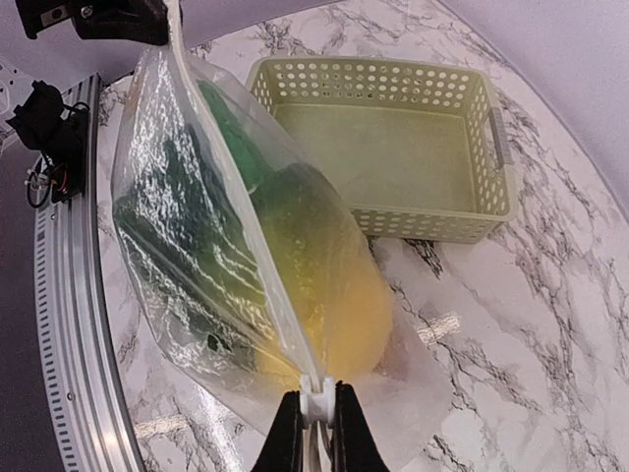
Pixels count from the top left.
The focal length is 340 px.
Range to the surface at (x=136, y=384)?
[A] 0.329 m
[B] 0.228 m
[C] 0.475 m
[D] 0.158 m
[A]

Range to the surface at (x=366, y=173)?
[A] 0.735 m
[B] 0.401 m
[B]

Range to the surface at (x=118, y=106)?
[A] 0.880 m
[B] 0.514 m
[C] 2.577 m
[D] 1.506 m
[B]

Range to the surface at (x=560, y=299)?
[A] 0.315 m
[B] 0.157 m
[A]

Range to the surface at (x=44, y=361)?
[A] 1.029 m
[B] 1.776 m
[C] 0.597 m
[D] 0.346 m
[D]

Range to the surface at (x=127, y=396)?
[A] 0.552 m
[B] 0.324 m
[B]

